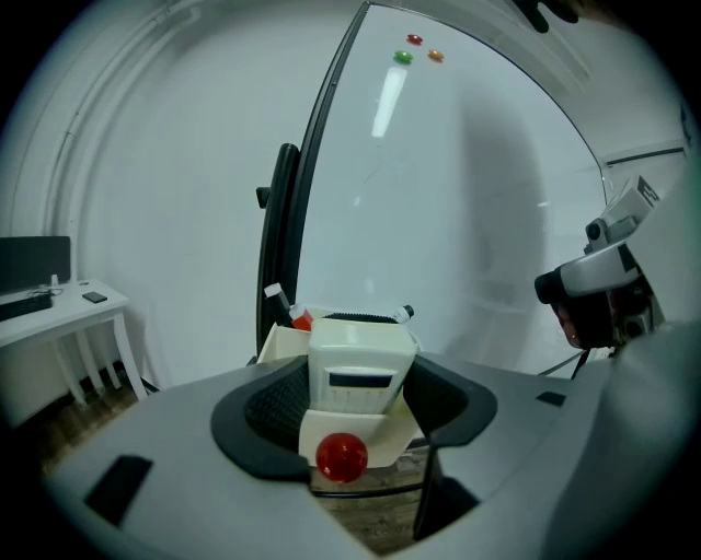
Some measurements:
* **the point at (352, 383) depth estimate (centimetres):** 7.2
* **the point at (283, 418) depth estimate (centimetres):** 5.7
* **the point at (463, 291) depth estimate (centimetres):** 18.6
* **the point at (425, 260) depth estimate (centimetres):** 17.6
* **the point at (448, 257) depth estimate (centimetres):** 17.8
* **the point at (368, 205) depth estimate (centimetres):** 16.4
